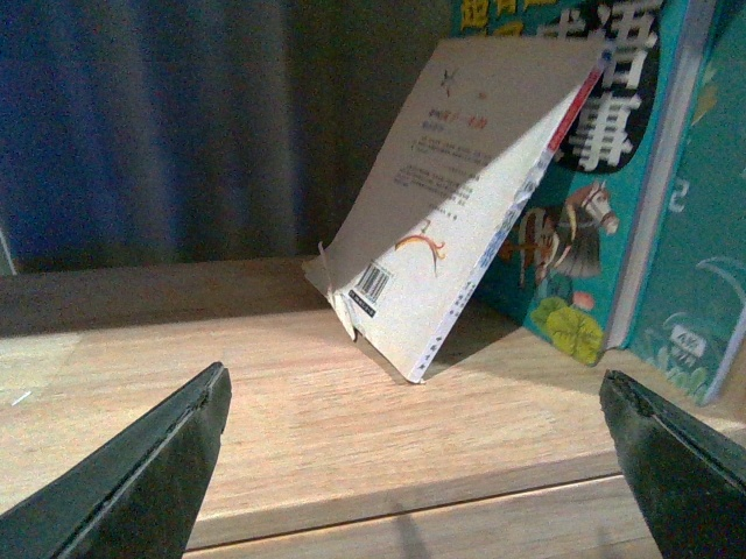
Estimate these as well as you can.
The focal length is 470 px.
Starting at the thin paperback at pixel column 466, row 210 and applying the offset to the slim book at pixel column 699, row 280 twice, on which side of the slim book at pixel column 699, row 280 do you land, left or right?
Right.
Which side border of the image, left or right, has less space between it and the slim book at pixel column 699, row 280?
Right.
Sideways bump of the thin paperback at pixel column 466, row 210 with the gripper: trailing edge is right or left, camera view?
Left.
